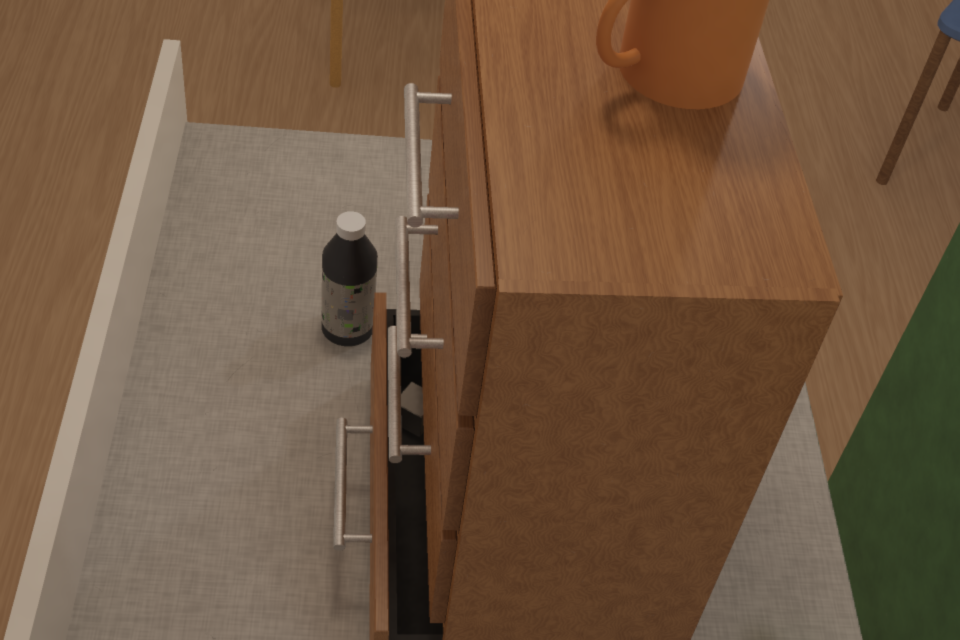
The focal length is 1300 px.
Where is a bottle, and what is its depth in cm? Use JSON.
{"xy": [348, 283], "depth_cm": 138.1}
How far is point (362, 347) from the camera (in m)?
1.46
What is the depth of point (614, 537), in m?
0.96
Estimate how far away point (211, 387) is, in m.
1.40
